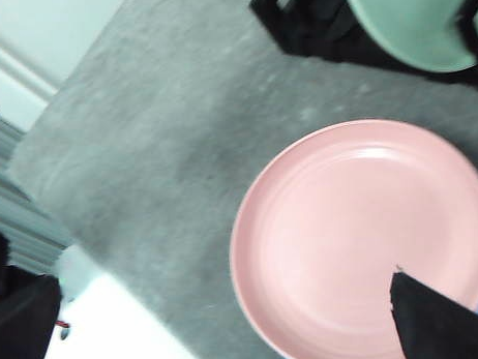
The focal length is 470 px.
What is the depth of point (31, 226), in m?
1.699
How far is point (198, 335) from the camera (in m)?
0.429
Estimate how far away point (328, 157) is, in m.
0.416
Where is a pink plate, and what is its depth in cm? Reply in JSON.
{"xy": [365, 200], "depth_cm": 38.8}
